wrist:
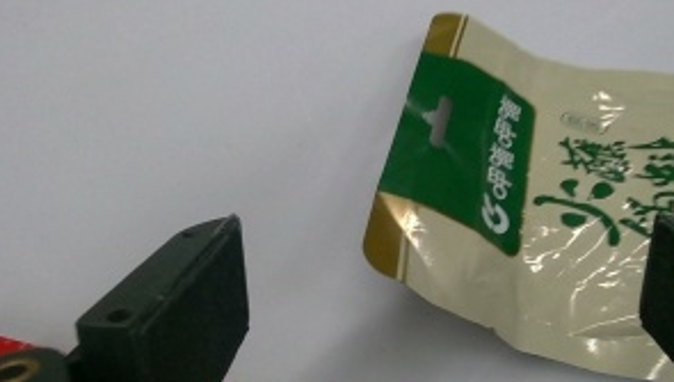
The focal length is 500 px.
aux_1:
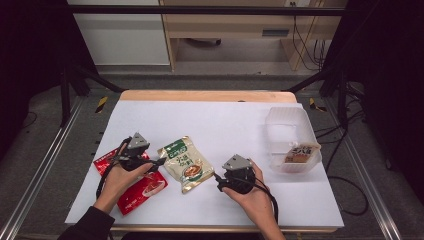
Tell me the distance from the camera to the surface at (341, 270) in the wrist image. 15.8 centimeters.
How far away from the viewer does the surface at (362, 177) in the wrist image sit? 17.8 centimeters.
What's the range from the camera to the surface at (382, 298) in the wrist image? 15.1 centimeters.
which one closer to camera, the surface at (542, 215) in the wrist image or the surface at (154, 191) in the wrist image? The surface at (542, 215) in the wrist image.
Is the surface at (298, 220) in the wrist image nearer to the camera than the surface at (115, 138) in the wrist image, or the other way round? The surface at (298, 220) in the wrist image.
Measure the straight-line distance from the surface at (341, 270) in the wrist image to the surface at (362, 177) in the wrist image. 3.7 centimeters.
